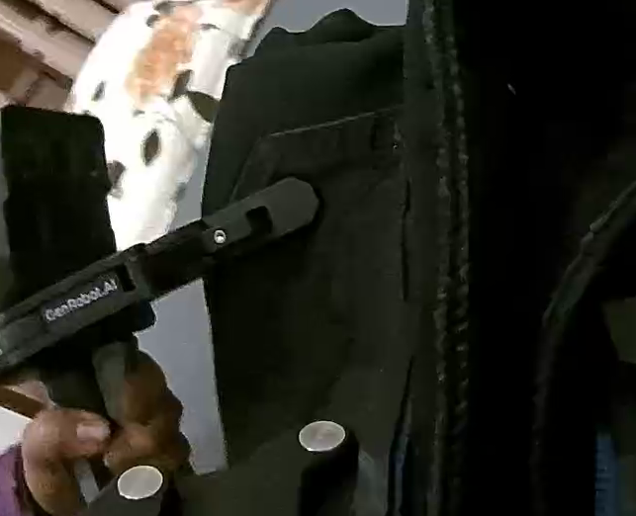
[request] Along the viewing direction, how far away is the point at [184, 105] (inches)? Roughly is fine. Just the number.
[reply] 36
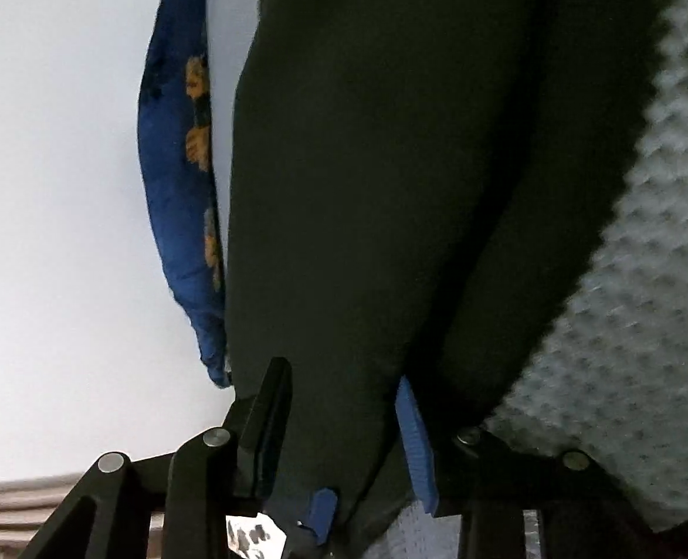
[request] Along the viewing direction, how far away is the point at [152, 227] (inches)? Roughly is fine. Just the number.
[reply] 22
